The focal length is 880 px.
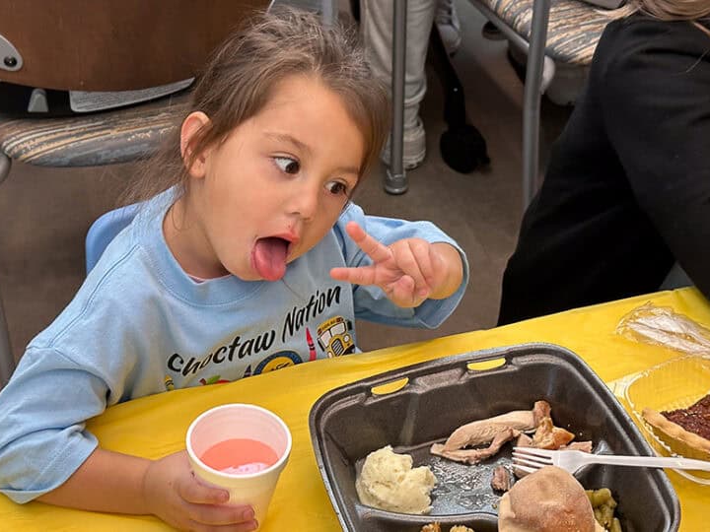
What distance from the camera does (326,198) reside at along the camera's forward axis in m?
0.89

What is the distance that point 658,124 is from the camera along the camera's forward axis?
107cm

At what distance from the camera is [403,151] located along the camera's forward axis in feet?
8.87

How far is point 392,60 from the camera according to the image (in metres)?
2.40

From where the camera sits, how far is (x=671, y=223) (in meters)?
1.06

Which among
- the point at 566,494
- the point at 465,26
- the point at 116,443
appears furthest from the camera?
the point at 465,26

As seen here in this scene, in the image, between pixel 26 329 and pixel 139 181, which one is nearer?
pixel 139 181

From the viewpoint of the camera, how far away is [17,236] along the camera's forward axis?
239 cm

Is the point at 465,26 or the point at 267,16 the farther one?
the point at 465,26

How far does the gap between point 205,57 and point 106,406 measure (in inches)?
29.8

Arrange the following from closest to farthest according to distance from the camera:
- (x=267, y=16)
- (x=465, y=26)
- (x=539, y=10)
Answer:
(x=267, y=16), (x=539, y=10), (x=465, y=26)

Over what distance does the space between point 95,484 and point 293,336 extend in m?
0.32

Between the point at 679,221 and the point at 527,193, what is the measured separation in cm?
129

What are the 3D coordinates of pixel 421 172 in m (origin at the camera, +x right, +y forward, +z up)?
(0.21, 2.74, 0.29)

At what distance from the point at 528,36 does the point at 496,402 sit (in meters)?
1.40

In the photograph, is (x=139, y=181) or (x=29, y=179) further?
(x=29, y=179)

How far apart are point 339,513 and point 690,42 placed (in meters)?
0.73

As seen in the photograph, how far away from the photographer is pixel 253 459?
2.46ft

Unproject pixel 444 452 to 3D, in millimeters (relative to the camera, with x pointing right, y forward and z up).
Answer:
(88, 872, -185)

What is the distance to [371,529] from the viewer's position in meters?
0.77

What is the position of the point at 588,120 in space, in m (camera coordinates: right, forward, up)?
(0.33, 1.24, 0.20)

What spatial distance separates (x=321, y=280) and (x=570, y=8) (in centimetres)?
140

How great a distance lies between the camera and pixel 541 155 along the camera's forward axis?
9.32 ft
